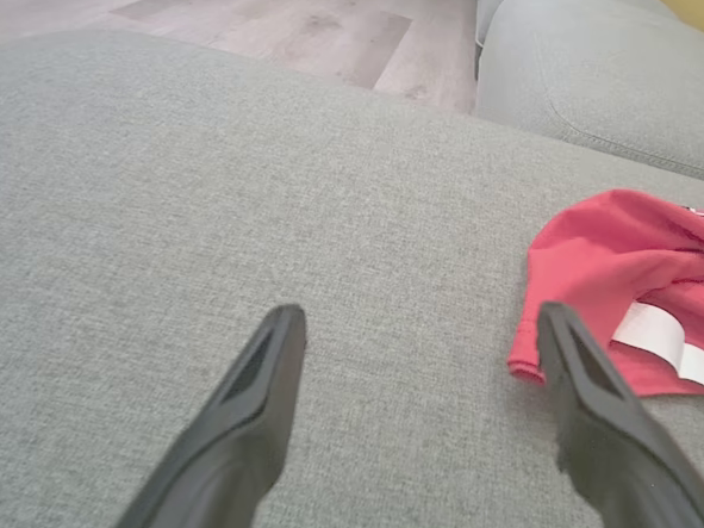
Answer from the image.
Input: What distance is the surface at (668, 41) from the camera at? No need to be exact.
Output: It's roughly 39 inches from the lens.
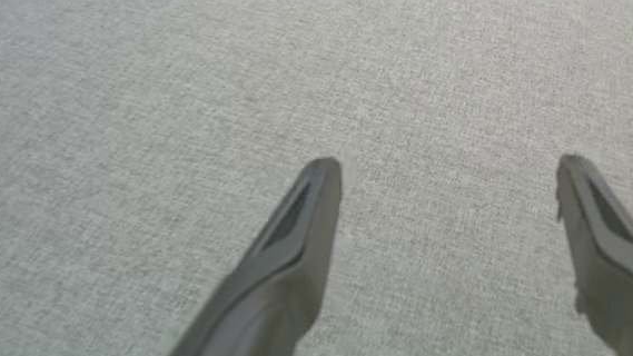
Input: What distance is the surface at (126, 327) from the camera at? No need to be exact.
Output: It's roughly 6 inches from the lens.
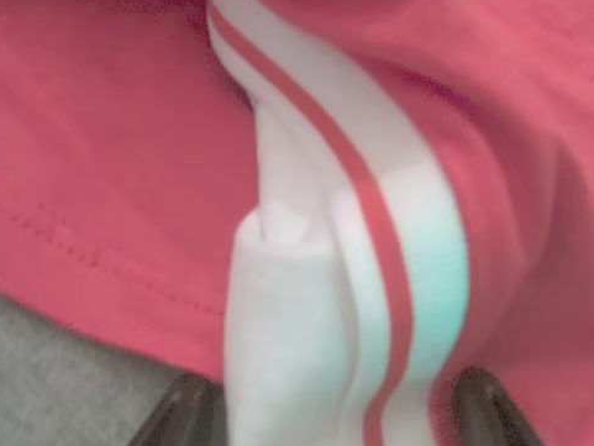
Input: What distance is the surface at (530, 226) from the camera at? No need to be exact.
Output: It's roughly 4 inches from the lens.
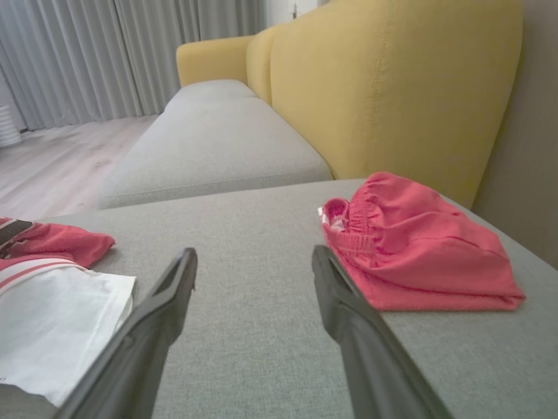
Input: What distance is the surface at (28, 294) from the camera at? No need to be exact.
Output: It's roughly 8 inches from the lens.
